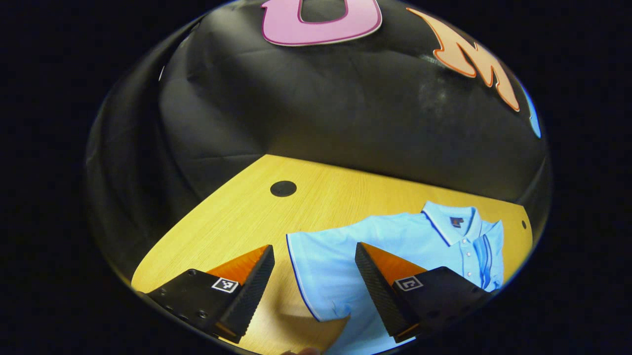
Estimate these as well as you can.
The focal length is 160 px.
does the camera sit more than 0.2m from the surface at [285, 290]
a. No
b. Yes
a

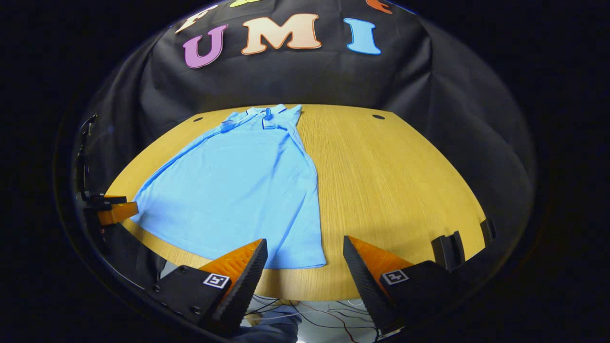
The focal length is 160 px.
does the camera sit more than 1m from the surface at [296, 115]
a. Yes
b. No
b

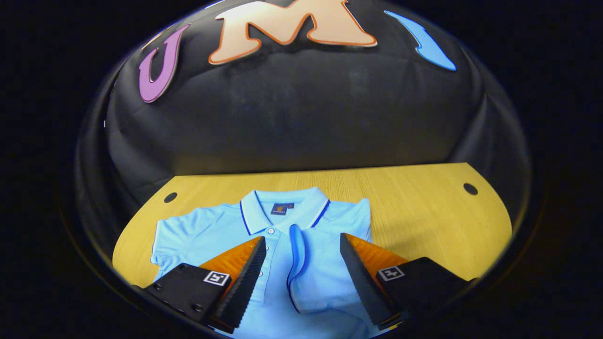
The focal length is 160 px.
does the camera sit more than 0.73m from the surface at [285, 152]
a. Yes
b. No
b

